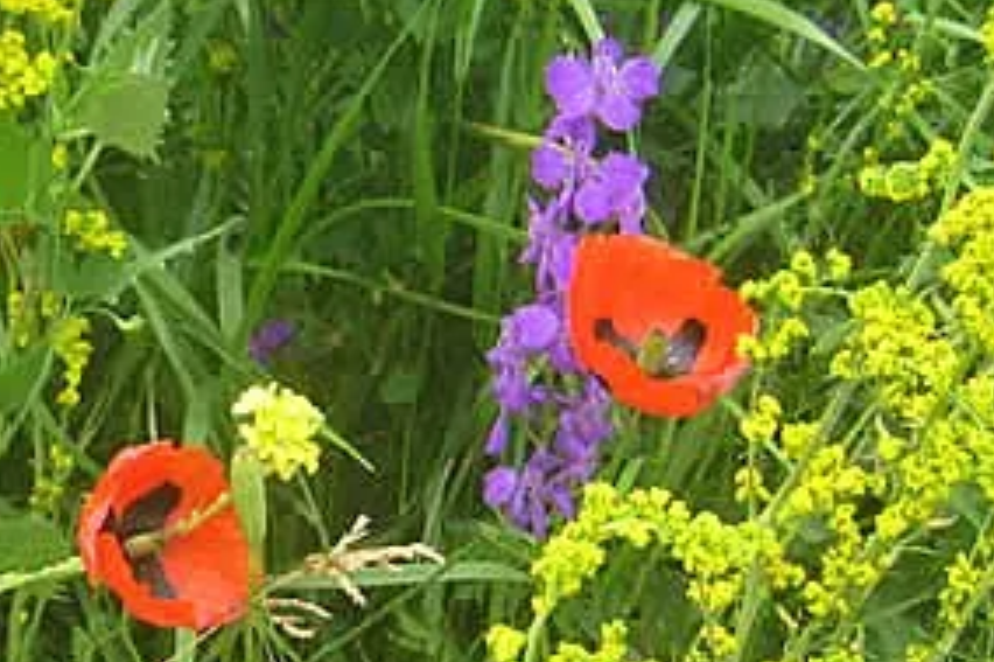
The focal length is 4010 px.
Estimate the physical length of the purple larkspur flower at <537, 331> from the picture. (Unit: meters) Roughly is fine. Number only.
0.12
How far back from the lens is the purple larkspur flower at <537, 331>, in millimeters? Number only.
970
